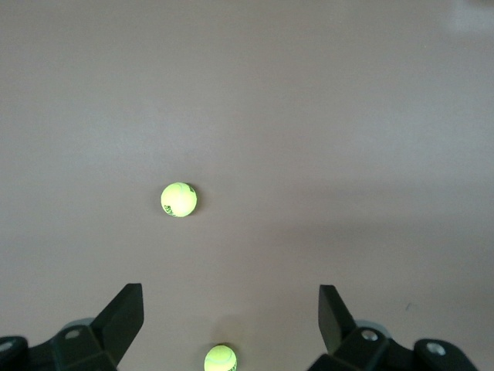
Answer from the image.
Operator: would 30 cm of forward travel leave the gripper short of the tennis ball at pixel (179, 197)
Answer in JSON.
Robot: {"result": true}
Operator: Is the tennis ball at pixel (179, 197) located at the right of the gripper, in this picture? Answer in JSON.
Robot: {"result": false}
